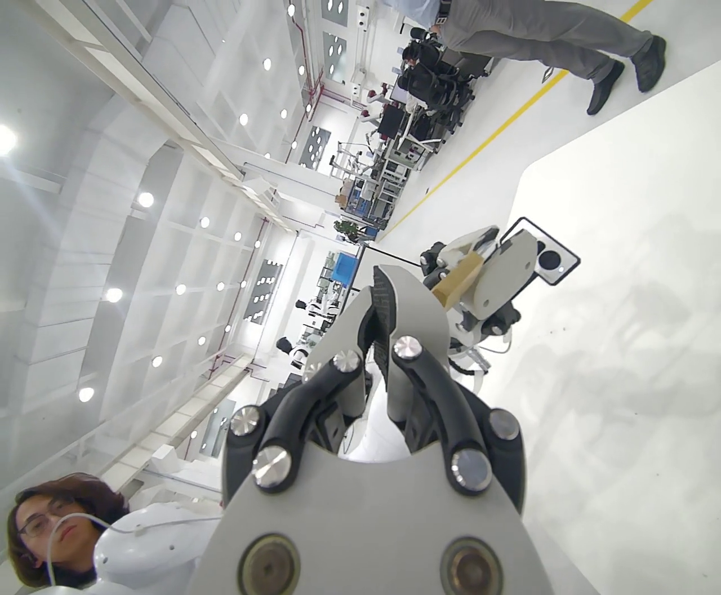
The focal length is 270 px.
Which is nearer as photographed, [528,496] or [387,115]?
[528,496]

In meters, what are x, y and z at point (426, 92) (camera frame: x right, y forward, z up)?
(0.845, 3.783, 2.727)

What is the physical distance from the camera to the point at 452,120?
12.675ft

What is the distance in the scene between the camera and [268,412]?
74 millimetres

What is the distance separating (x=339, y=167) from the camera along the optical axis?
6155mm

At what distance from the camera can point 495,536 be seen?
1.80 inches

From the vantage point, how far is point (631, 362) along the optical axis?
0.285 meters

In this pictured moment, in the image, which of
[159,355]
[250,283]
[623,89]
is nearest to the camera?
[623,89]

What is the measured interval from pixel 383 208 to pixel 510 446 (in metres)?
6.074

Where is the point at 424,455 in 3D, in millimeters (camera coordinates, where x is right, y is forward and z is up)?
(13, 61, -40)

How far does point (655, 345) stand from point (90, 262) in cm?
428.4

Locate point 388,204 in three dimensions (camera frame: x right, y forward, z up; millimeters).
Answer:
(477, 5923, 1725)

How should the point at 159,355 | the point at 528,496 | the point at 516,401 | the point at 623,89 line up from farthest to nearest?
the point at 159,355, the point at 623,89, the point at 516,401, the point at 528,496

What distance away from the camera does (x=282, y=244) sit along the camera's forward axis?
260.06 inches

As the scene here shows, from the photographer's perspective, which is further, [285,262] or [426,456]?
[285,262]

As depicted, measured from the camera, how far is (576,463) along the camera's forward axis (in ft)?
1.000

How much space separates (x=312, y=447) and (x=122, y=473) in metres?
5.702

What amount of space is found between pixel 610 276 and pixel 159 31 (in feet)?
13.774

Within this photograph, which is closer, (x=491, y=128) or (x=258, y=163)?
(x=491, y=128)

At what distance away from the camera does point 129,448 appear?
3980 mm

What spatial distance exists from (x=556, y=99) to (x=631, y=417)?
230.2 cm

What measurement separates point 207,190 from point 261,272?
8.156 feet

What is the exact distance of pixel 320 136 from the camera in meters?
6.408
